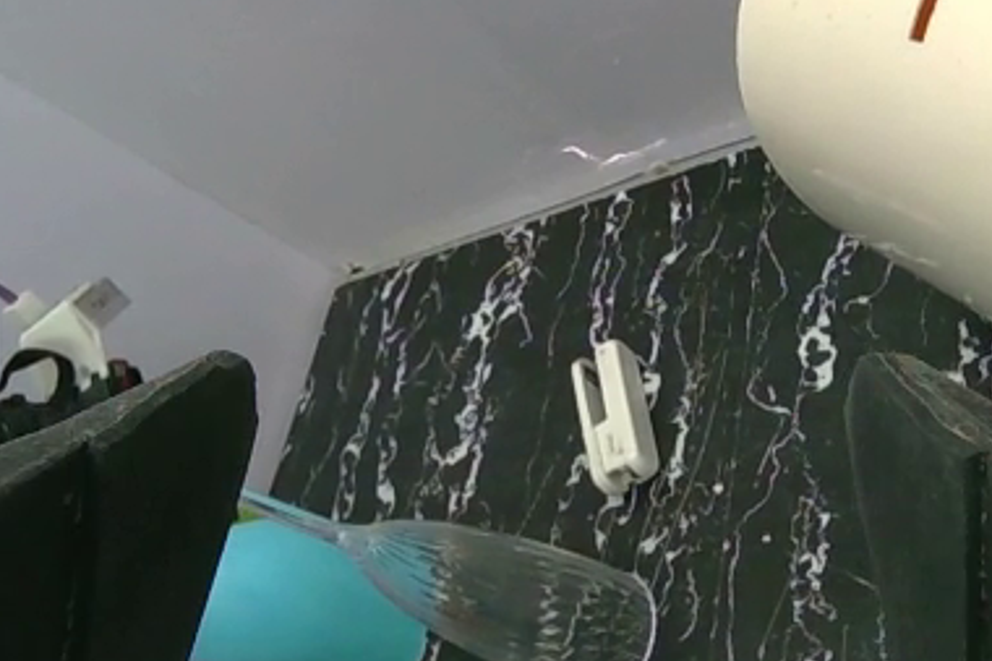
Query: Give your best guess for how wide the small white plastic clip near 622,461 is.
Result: Approximately 4.4 cm.
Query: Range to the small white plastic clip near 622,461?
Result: Approximately 63.1 cm.
